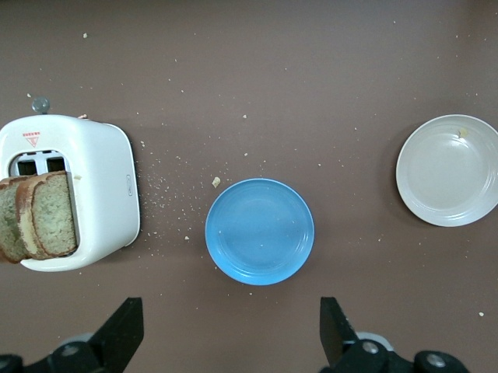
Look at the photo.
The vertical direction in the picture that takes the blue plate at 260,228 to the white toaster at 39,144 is up.
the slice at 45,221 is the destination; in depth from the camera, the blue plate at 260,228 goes closer
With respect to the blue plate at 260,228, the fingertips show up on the left side of the frame.
